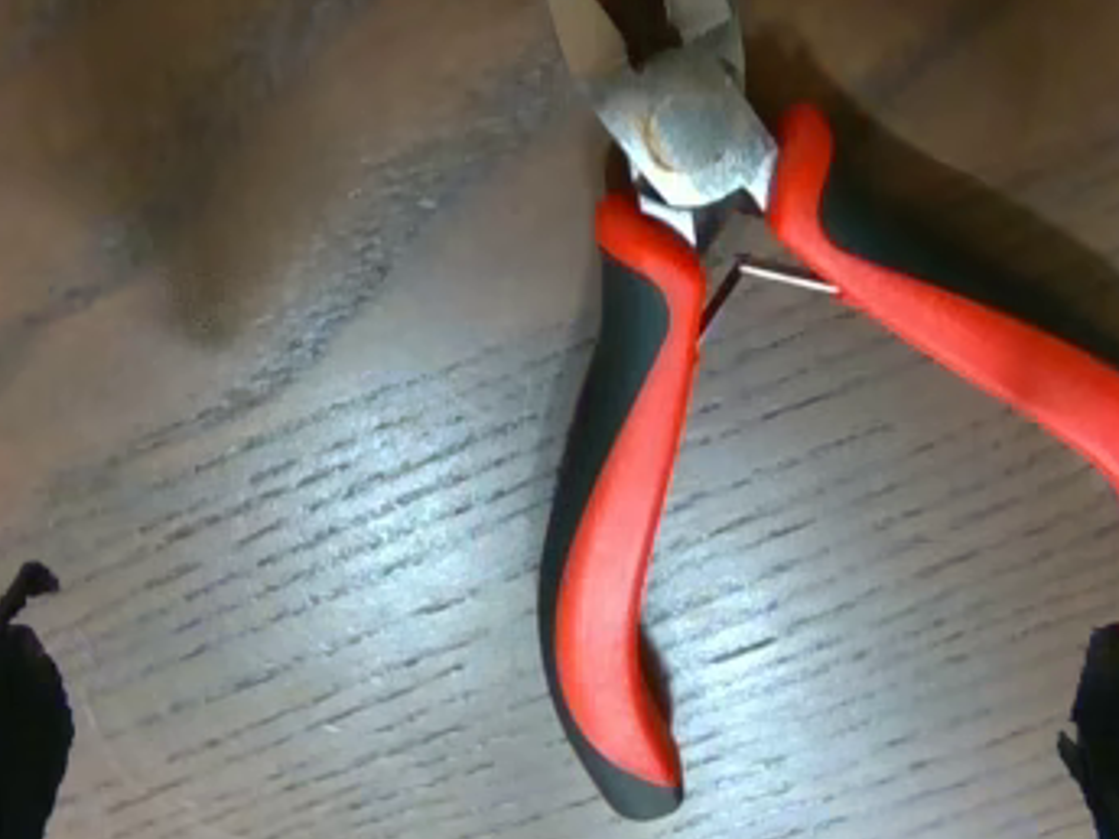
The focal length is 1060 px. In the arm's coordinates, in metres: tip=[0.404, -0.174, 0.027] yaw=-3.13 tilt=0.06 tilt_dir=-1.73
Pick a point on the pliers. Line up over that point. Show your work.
Pliers: pixel (648, 398)
Where the gripper would land: (557, 562)
Offset right in the image ≈ 0.009 m
Offset up in the image ≈ 0.021 m
Image right, in the arm's axes = (cos(yaw), sin(yaw)) = (cos(-3.13), sin(-3.13)) = (-1.000, -0.012)
Image up, in the arm's axes = (-sin(yaw), cos(yaw)) = (0.012, -1.000)
Move = offset right · image right + offset up · image up = 0.009 · (-1.000, -0.012) + 0.021 · (0.012, -1.000) = (-0.009, -0.021) m
Target = tip + move = (0.404, -0.174) + (-0.009, -0.021) = (0.395, -0.195) m
Distance to move = √((-0.009)² + (-0.021)²) = 0.023 m
Lined up already (within 0.02 m)? 0.023 ≥ 0.02, so no
